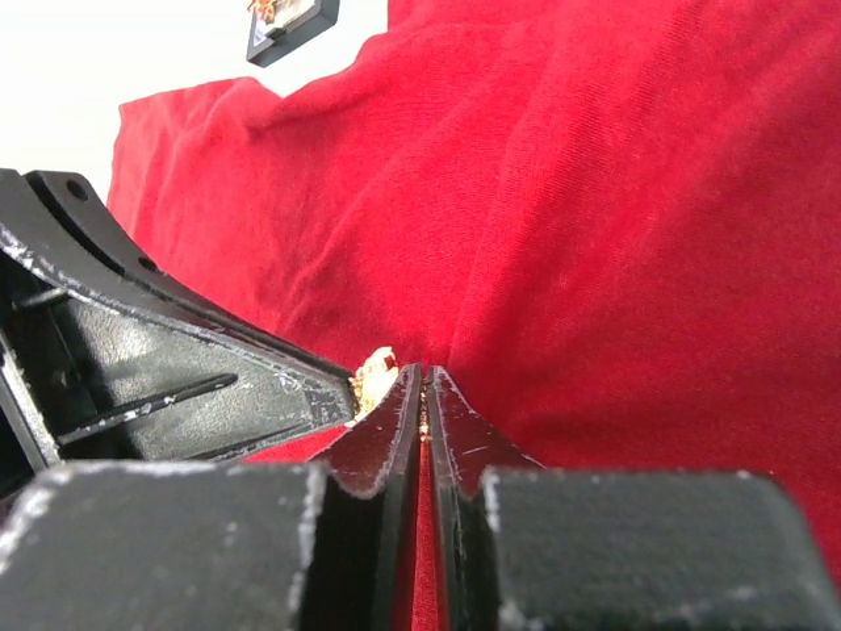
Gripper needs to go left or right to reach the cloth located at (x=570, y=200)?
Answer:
right
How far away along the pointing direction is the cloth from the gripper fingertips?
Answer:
2.2 cm
